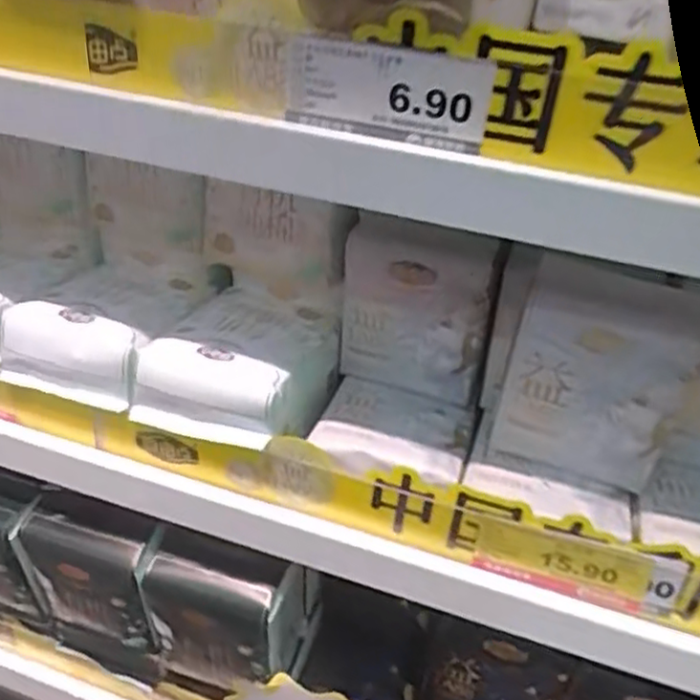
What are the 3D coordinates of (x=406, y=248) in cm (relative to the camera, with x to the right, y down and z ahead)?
(3.3, -5.9, 40.7)

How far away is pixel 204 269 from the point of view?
18.98 inches

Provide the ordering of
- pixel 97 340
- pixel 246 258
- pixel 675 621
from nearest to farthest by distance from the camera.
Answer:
pixel 675 621 → pixel 97 340 → pixel 246 258

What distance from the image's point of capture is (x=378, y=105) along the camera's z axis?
0.978 feet

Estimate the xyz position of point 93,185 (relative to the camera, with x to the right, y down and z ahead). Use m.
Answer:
(-0.172, -0.110, 0.468)

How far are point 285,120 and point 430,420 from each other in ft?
0.683

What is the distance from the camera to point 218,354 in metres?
0.409

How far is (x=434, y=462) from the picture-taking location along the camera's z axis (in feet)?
1.319

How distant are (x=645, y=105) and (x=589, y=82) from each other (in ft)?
0.076

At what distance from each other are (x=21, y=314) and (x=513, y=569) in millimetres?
334

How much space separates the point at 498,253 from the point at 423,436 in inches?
4.62

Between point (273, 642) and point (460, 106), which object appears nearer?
point (460, 106)

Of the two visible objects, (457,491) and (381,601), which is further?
(381,601)

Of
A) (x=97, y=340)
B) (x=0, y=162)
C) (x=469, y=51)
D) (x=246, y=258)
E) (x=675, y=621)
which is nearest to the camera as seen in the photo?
(x=469, y=51)

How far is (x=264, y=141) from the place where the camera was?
300 millimetres

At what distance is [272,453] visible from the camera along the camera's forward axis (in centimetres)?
40.3

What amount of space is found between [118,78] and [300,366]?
0.608 ft

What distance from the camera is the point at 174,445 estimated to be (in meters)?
0.426

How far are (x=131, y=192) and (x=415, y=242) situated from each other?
0.202m

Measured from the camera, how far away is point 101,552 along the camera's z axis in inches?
18.86

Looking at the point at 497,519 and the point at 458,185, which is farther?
the point at 497,519

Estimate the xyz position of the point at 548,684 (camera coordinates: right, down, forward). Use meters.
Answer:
(0.136, 0.229, 0.478)

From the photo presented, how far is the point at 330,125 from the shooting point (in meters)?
0.307
